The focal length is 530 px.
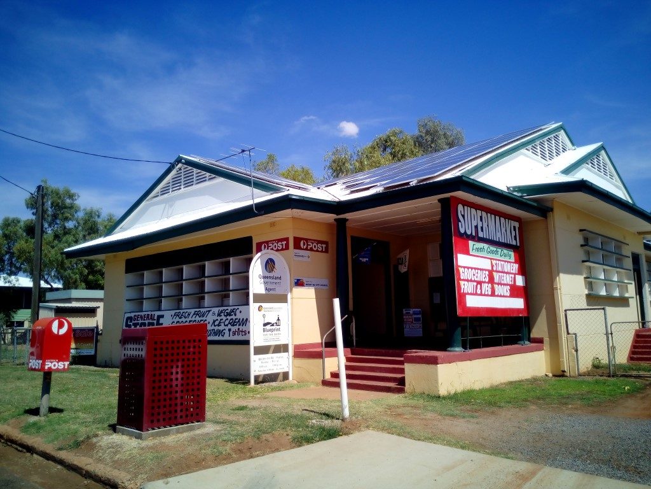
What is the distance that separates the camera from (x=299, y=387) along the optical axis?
1156 centimetres

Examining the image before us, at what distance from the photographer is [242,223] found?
13711 mm

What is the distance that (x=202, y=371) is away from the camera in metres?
7.09

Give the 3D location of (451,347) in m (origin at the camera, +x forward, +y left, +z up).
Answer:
(10.91, -2.57, -2.12)

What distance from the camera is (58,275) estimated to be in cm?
3972

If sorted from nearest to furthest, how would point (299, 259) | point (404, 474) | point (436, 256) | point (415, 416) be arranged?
point (404, 474), point (415, 416), point (299, 259), point (436, 256)

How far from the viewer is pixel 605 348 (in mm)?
14883

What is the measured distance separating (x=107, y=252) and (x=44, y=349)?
10.3m

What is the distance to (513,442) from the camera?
6.53 meters

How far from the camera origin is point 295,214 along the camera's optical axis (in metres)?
12.7

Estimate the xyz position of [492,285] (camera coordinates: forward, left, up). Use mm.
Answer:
(12078, -3784, -930)

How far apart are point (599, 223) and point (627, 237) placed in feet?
11.7

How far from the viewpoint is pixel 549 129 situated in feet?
55.0

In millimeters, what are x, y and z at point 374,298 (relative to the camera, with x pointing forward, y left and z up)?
(16500, -1526, -1684)

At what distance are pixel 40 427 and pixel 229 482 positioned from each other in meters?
3.94

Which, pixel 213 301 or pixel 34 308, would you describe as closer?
pixel 213 301

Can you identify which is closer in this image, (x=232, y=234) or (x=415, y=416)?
(x=415, y=416)

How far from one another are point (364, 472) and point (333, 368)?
702cm

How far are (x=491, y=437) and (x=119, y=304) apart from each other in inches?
572

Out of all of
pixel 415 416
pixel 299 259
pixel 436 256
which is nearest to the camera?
pixel 415 416

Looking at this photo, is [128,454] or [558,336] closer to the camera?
[128,454]

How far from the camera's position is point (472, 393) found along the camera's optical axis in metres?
10.3

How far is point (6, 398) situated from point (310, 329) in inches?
252
